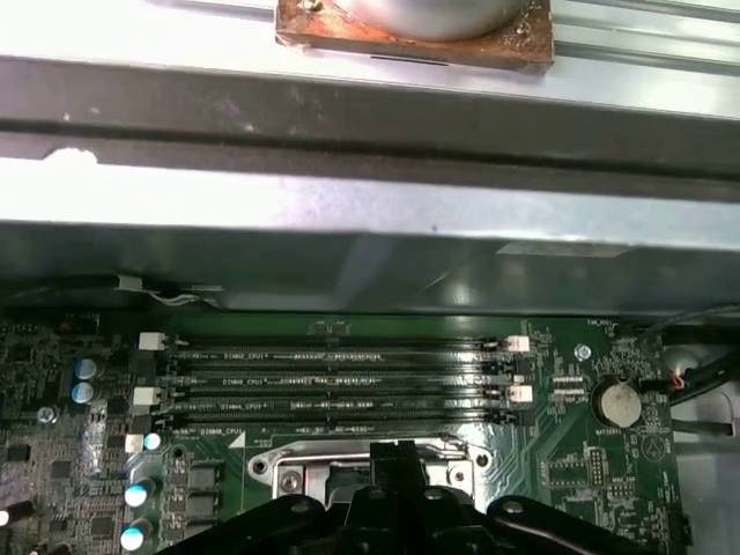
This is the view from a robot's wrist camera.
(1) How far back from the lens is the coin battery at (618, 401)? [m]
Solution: About 0.207 metres.
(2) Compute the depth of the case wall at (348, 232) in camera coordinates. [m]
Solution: About 0.054 metres.
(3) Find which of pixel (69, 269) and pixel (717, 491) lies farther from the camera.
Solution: Pixel (717, 491).
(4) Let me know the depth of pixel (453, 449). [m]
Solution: About 0.194 metres.
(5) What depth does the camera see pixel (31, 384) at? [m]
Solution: About 0.179 metres.
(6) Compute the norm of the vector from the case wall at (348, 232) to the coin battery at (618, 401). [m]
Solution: About 0.201 metres.
